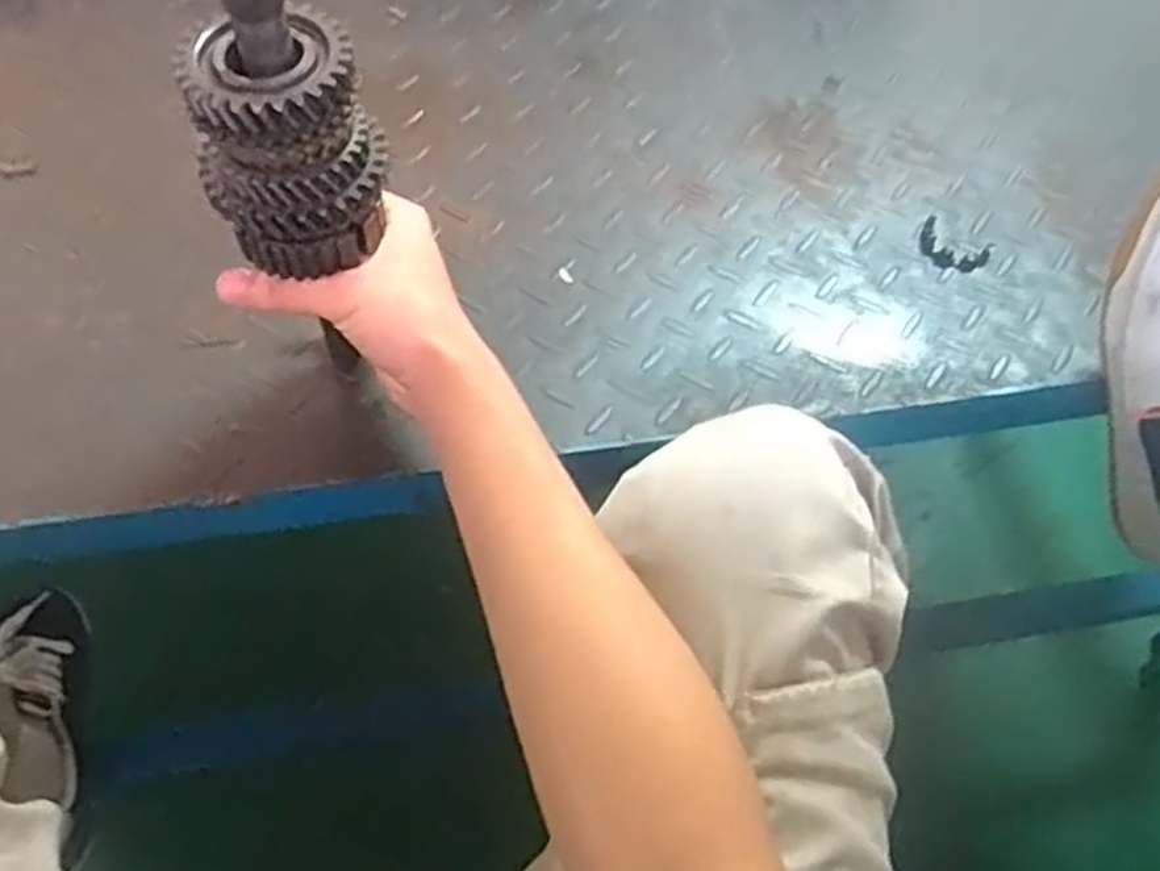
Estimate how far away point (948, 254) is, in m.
0.594
